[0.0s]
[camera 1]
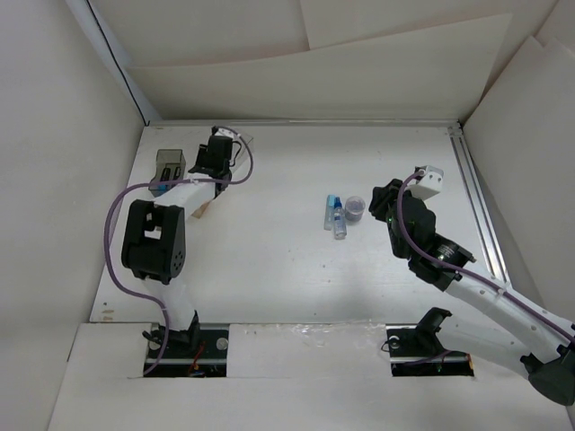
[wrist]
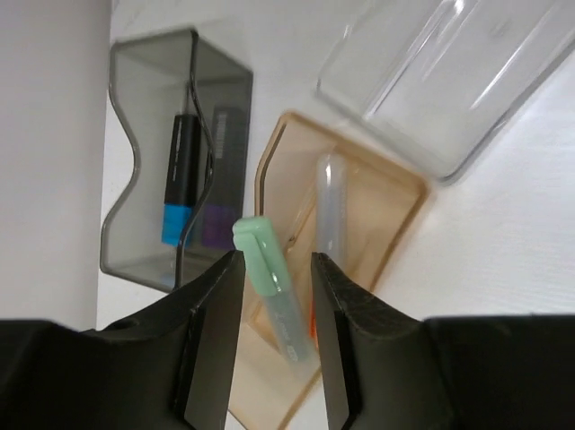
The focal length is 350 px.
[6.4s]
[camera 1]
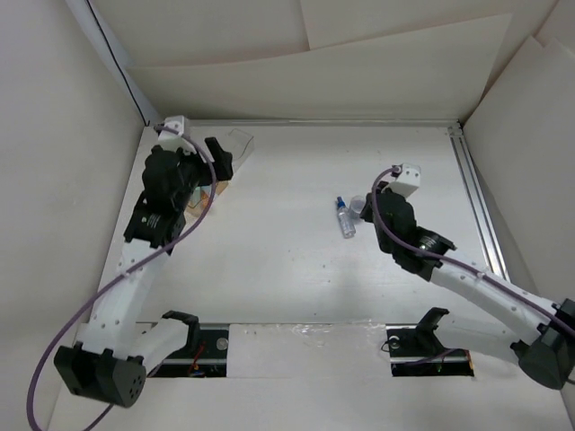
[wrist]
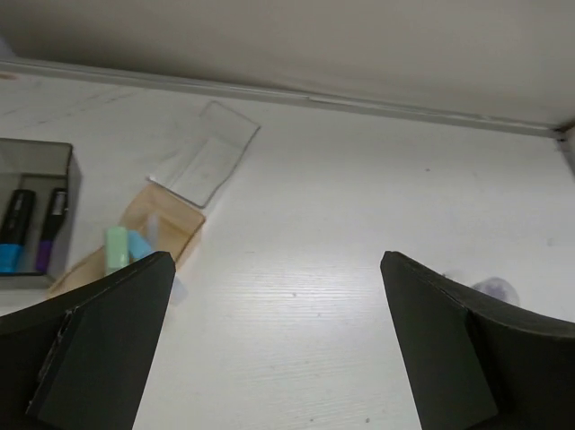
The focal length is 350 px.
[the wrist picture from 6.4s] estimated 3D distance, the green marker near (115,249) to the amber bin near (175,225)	95 mm.
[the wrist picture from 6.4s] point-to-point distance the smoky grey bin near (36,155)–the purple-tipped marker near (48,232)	96 mm.
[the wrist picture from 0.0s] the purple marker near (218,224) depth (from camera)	248 mm.
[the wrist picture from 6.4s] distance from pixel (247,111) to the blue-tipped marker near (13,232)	363 mm.
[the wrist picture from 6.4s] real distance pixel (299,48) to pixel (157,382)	515 mm.
